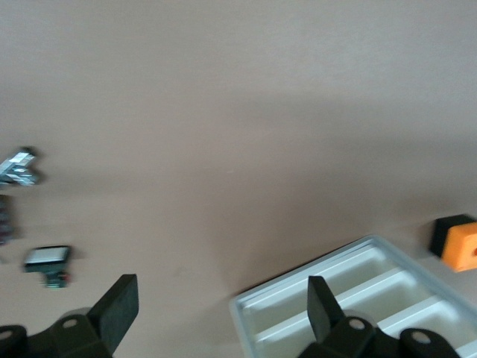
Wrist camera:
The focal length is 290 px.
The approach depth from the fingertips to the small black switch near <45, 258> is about 21 cm.
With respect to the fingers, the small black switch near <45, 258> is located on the left.
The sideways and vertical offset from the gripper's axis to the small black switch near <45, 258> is 25 cm to the left and 6 cm down.
